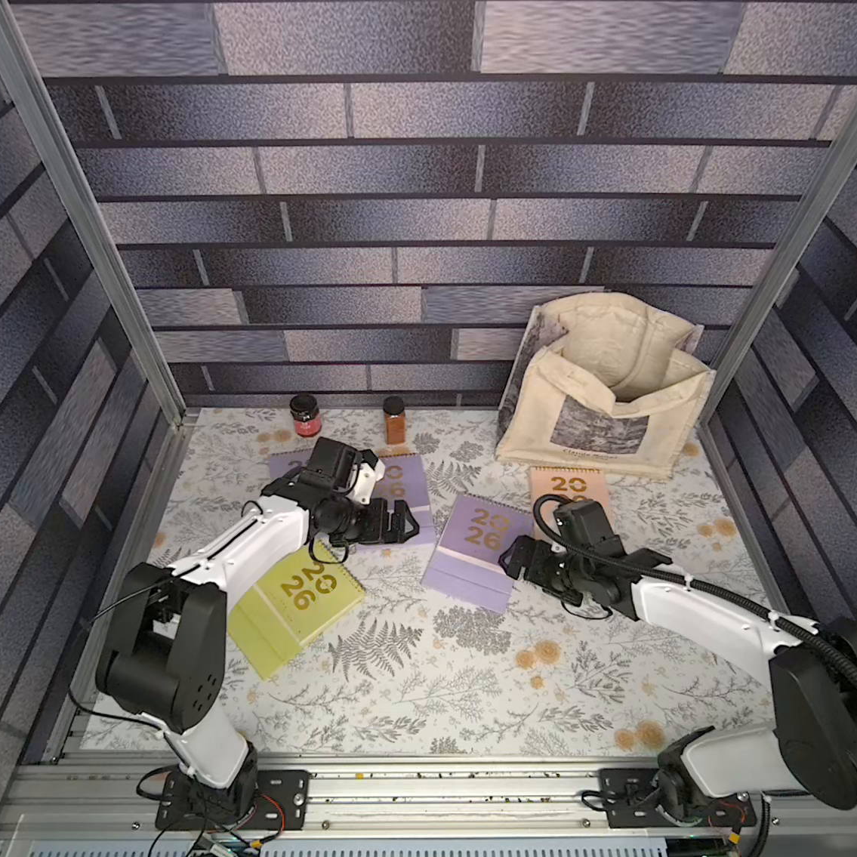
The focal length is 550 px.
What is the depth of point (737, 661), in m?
0.522
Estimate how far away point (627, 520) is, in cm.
105.3
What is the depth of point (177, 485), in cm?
110.8
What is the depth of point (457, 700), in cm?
84.2
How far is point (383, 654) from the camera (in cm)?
89.0
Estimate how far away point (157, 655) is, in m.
0.485
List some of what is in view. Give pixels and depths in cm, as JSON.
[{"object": "amber spice jar", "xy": [393, 405], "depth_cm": 110.7}, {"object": "red-labelled dark jar", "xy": [306, 415], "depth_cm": 113.0}, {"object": "beige canvas tote bag", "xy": [617, 382], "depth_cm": 112.2}]
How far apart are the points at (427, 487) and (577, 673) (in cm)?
43.7
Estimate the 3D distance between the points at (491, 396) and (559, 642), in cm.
57.5
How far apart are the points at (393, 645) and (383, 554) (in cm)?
17.1
